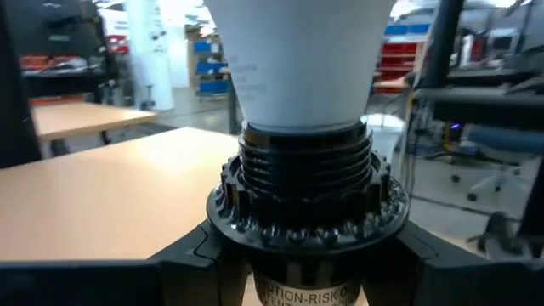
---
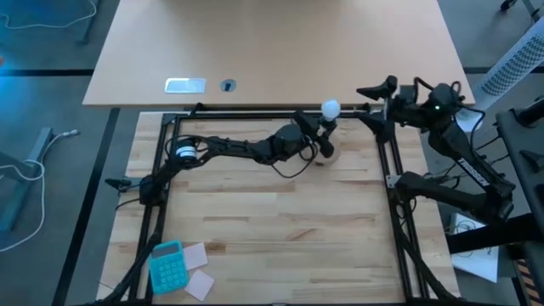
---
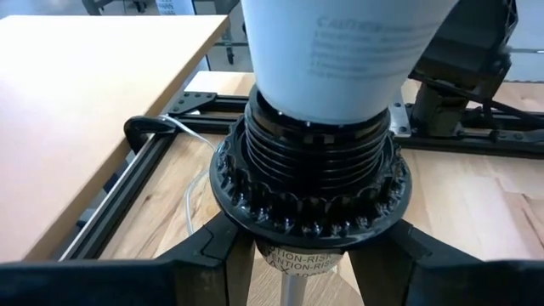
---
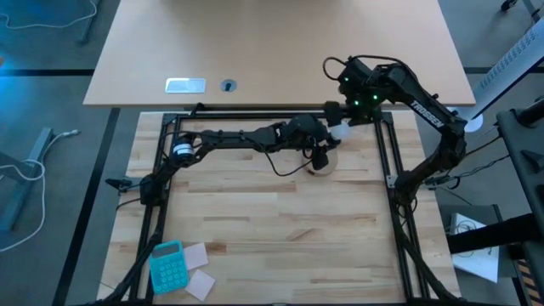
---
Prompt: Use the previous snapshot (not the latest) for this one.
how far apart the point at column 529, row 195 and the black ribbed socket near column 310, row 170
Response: About 14.5 inches.

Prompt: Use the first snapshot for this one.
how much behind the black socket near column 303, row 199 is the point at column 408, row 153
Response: About 28.1 inches.

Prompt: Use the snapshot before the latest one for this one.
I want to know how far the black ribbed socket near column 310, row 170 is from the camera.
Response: About 2.5 inches.

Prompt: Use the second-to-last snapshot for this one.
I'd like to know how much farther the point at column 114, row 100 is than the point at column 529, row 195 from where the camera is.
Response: About 7.1 inches.

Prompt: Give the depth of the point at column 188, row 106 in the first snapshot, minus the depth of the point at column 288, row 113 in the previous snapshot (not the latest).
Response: 177.4 inches.

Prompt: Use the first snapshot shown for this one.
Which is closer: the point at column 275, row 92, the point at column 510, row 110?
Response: The point at column 275, row 92.

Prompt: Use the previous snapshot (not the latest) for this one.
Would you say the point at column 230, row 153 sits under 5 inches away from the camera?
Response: Yes.

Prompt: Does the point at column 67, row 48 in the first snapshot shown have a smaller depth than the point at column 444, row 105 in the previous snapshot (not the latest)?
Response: No.

